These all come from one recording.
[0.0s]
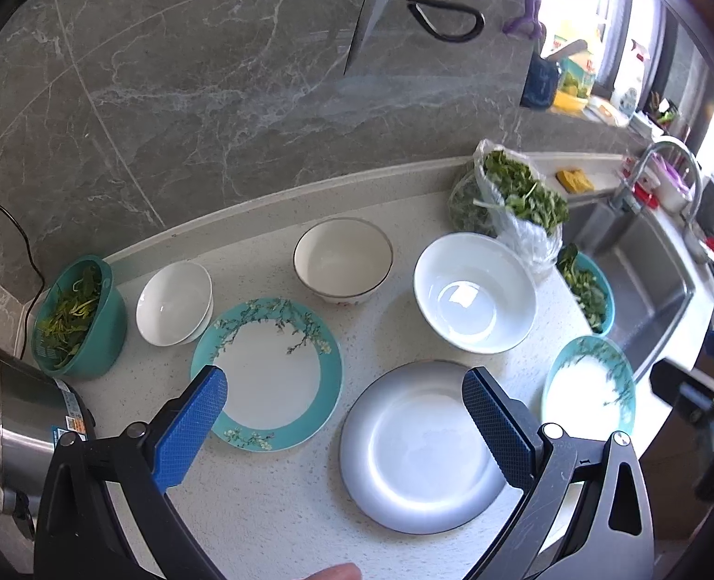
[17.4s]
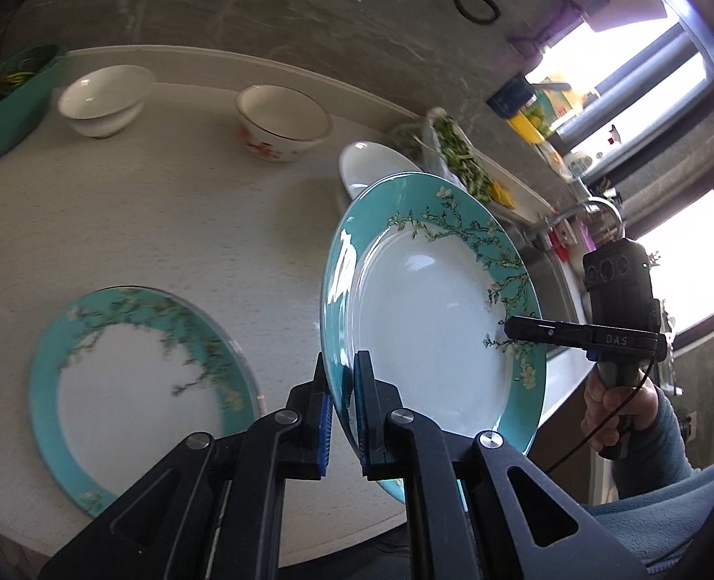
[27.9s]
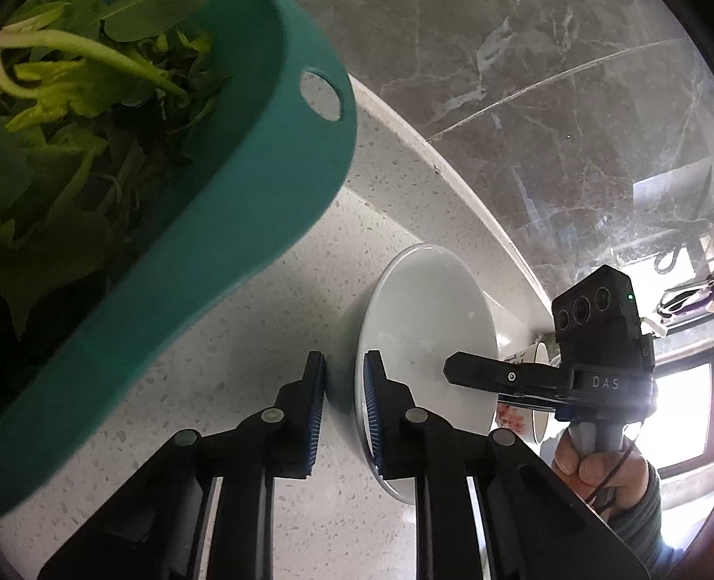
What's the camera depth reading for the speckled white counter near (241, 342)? 4.7 inches
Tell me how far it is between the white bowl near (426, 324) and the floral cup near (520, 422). 6.4 inches
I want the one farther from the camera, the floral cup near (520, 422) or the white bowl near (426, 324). the floral cup
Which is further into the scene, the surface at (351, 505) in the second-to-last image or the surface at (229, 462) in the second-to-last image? the surface at (351, 505) in the second-to-last image
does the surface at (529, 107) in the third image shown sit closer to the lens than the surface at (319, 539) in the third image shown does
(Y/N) N
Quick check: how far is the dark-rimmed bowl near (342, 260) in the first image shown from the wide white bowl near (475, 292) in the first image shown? 6.6 inches
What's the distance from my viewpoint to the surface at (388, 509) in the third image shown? 6.1 inches
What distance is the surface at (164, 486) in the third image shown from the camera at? 1.7 inches
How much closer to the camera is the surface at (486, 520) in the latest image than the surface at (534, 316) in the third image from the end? 8.3 inches
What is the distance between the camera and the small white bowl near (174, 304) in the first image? 12.8 inches
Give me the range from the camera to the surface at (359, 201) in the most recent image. 7.7 inches
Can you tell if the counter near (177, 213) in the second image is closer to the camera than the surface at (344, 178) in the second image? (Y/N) Y
